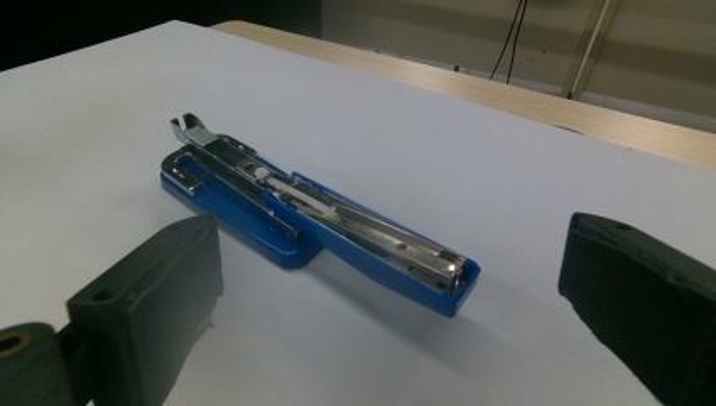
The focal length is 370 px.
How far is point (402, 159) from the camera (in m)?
0.265
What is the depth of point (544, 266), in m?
0.192
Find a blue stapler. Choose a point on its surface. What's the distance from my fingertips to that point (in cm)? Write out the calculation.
Where the fingertips would meet: pixel (386, 223), depth ≈ 11.2 cm
Blue stapler: pixel (277, 208), depth ≈ 19.3 cm
Forward = object depth - fingertip depth = 19.3 - 11.2 = 8.1 cm
Right of the fingertips ≈ -5.1 cm
Down from the fingertips ≈ -0.3 cm
Total distance = sqrt(forward^2 + right^2 + down^2) = sqrt(8.1^2 + (-5.1)^2 + (-0.3)^2) = 9.6 cm
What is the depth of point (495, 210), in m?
0.224
